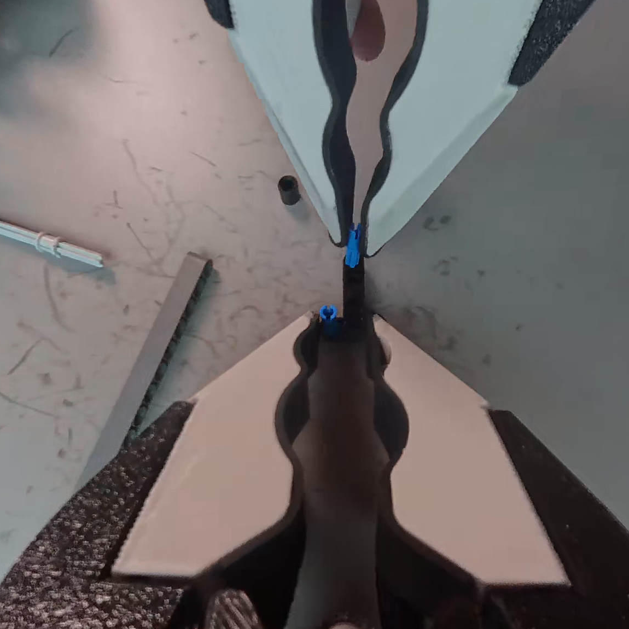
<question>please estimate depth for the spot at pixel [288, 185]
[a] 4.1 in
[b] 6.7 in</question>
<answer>b</answer>
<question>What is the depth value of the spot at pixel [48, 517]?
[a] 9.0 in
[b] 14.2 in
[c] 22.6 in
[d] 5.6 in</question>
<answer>d</answer>
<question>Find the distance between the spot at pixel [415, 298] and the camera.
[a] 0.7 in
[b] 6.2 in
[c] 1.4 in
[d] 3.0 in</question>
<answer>b</answer>
